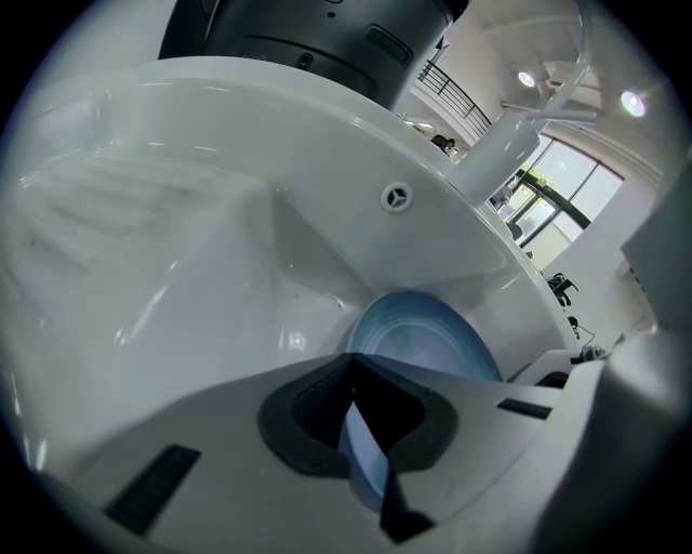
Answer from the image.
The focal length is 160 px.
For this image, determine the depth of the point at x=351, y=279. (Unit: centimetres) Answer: 18.8 centimetres
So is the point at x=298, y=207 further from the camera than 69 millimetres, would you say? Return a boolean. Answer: True
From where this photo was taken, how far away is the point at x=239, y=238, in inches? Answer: 4.1 inches
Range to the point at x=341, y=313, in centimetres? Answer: 18.4 centimetres
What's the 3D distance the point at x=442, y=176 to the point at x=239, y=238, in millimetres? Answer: 215 millimetres
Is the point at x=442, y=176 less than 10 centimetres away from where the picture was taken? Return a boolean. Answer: False
